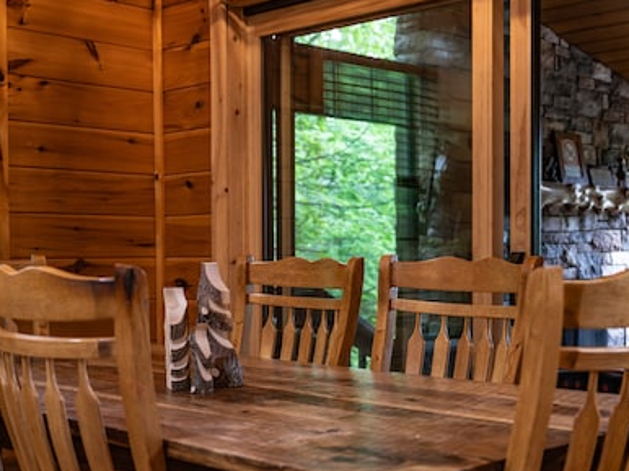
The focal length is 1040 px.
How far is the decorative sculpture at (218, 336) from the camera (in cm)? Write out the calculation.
Endpoints: (214, 262), (217, 388)
True size ~ 28.0 cm
Size in pixels = sqrt((217 - 214)**2 + (388 - 262)**2) = 126 px
Distance = focal length * true size / size in pixels = 1040 * 28.0 / 126 = 231.1 cm
